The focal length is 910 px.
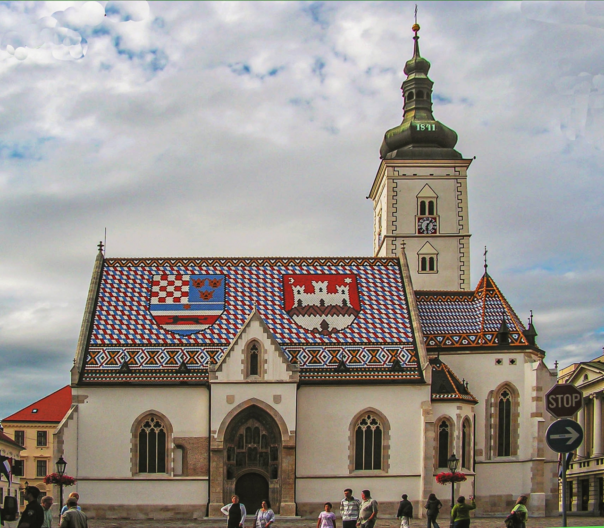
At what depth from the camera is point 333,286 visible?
50344 millimetres

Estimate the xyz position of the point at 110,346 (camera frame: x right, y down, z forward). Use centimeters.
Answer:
(-985, 421, 4669)

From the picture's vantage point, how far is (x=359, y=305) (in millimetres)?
49312

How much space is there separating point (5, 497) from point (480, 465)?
1299 inches

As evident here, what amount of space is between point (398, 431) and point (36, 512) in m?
28.4

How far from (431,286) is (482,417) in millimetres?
14797

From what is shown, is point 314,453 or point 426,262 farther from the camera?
point 426,262

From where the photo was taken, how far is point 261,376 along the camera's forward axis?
1750 inches

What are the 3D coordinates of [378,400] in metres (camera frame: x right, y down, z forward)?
(3.83, 6.83, 45.41)

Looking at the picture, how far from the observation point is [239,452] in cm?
4425

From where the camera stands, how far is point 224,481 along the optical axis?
144ft

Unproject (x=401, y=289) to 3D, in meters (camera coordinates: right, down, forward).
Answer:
(5.54, 1.40, 50.75)

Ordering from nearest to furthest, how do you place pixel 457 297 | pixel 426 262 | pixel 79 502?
pixel 79 502, pixel 457 297, pixel 426 262

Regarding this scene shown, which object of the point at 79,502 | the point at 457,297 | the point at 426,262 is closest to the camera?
the point at 79,502

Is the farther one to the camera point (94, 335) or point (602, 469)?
point (602, 469)

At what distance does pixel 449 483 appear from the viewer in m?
44.5

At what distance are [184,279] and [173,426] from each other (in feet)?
29.5

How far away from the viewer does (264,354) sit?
44.7 meters

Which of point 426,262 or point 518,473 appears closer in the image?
point 518,473

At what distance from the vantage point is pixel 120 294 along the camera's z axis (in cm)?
4956

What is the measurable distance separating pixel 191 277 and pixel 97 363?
7.62 m

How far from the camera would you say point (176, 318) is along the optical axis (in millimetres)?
48219

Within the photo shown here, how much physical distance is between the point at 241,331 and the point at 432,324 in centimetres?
1209
